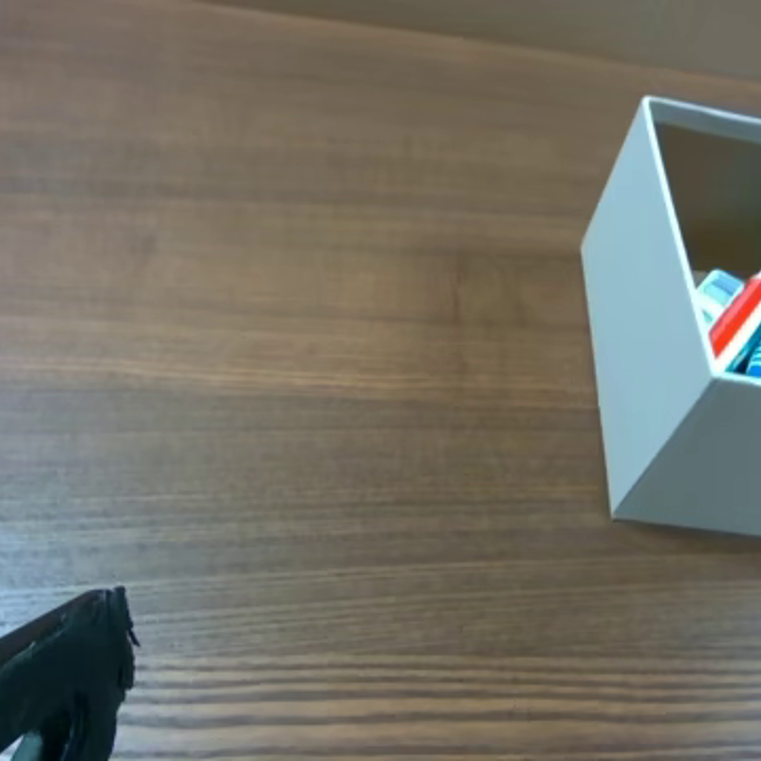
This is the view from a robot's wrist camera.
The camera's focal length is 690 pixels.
**Question:** In the direction the fingers point, how far is the container at (743, 455) ahead of the jaws in cm?
**Answer:** 15.1 cm or so.

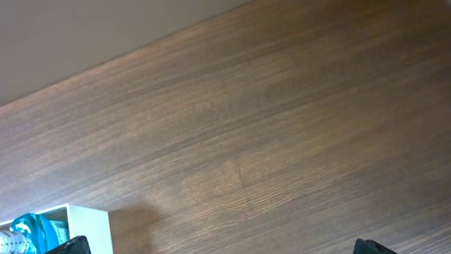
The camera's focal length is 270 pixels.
**Question:** In the direction the fingers point, how far is the bottle at (38, 234) ahead of the jaws in cm?
**Answer:** 17.0 cm or so.

